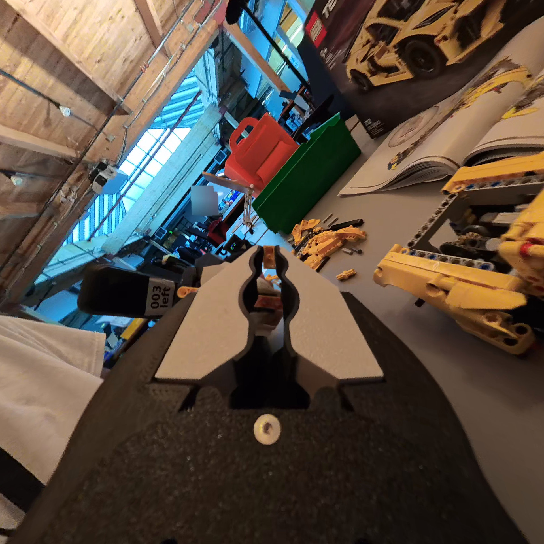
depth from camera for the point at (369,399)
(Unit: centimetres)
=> approximately 5.9 cm
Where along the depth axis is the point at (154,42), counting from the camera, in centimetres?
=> approximately 378.9 cm
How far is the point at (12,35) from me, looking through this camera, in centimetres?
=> approximately 230.1 cm
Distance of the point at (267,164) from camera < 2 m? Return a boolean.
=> true
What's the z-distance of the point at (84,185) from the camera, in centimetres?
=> approximately 419.9 cm
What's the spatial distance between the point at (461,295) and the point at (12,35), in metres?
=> approximately 4.229 m
